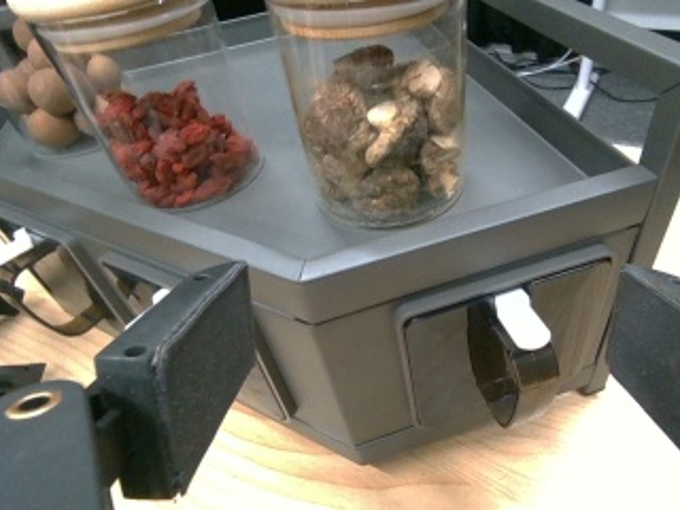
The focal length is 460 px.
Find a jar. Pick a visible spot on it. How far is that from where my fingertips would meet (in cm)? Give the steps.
Where the fingertips would meet: pixel (426, 290), depth: about 11.2 cm
Jar: pixel (372, 56), depth: about 13.5 cm
Ahead = object depth - fingertip depth = 13.5 - 11.2 = 2.3 cm
Right of the fingertips: about -1.4 cm
Down from the fingertips: about -6.7 cm
Straight-line distance = sqrt(ahead^2 + right^2 + down^2) = sqrt(2.3^2 + (-1.4)^2 + (-6.7)^2) = 7.2 cm
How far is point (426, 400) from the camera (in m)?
0.192
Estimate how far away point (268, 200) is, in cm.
20.3
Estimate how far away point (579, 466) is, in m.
0.232
